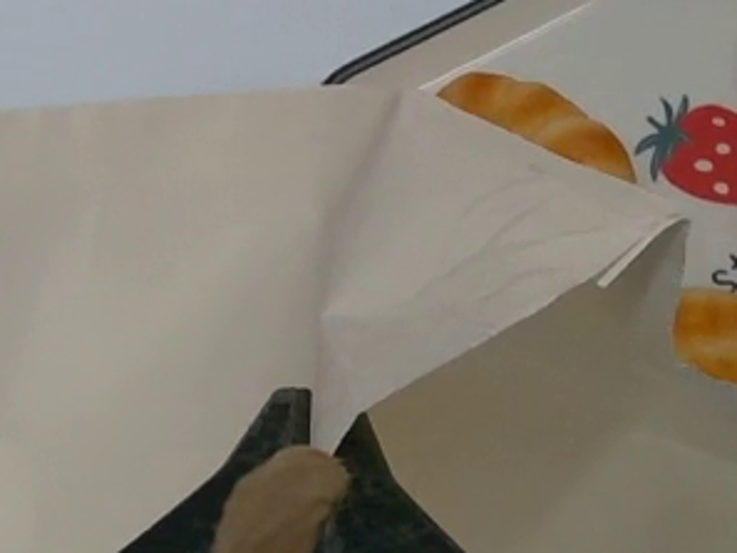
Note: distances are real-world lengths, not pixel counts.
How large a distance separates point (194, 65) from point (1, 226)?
0.136 meters

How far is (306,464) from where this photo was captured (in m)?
0.110

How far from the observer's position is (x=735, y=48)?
434mm

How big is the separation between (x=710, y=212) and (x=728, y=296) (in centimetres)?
6.1

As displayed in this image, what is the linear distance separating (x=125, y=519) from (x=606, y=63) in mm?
283

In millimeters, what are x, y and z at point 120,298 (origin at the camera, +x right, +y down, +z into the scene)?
(-84, 8, 329)

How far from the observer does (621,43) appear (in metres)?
0.438

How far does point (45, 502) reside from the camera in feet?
1.009

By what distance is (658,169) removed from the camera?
41.3 cm

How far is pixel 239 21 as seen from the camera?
458mm

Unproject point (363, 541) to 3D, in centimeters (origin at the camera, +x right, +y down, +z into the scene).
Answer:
(0.0, 2.4, 8.8)

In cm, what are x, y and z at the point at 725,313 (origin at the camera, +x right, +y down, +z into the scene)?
(12.7, 1.3, 34.6)

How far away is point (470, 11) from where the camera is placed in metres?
0.440

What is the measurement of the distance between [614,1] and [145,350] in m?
0.271

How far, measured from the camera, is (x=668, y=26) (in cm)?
44.0

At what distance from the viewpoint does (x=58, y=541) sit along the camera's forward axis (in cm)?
30.2
